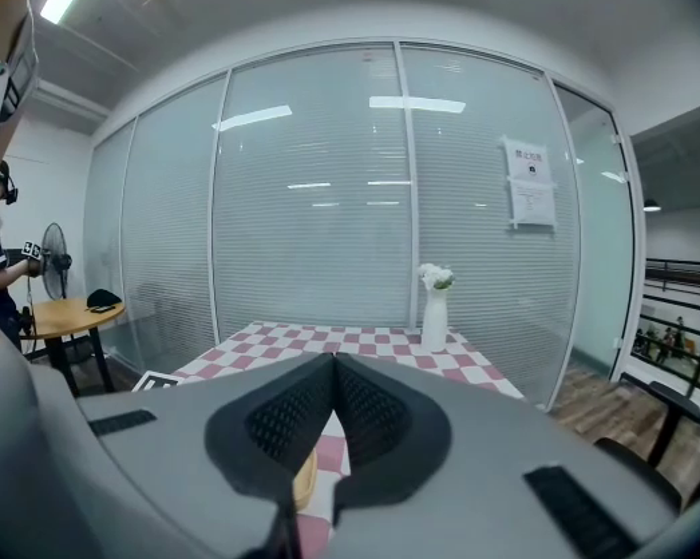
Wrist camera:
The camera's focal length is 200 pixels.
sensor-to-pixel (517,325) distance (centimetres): 92.0
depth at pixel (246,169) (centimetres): 90.9
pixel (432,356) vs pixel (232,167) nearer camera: pixel (432,356)
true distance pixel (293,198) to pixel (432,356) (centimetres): 91.1
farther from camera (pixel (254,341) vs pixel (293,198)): pixel (293,198)
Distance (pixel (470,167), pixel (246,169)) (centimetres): 116.1
